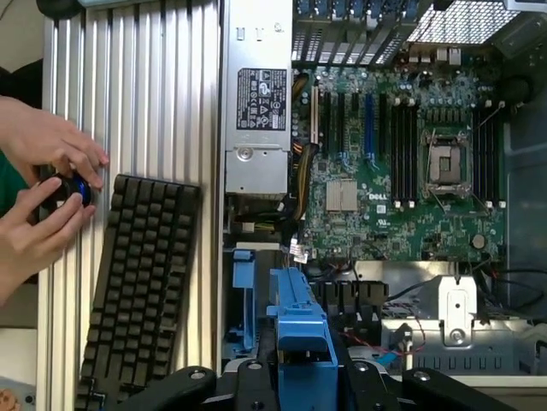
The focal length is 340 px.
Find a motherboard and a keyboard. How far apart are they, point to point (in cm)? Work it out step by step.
Motherboard: pixel (402, 154), depth ≈ 49.4 cm
Keyboard: pixel (138, 283), depth ≈ 46.7 cm
Offset in the image plane ≈ 42.1 cm
Depth offset = 49.4 - 46.7 = 2.7 cm
Straight-line distance = √(offset in the image plane² + depth offset²) = √(42.1² + 2.7²) = 42.2 cm
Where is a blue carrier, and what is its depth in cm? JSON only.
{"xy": [301, 329], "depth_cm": 11.1}
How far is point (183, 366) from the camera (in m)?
0.488
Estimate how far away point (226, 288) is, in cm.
37.7
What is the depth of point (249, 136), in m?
0.343
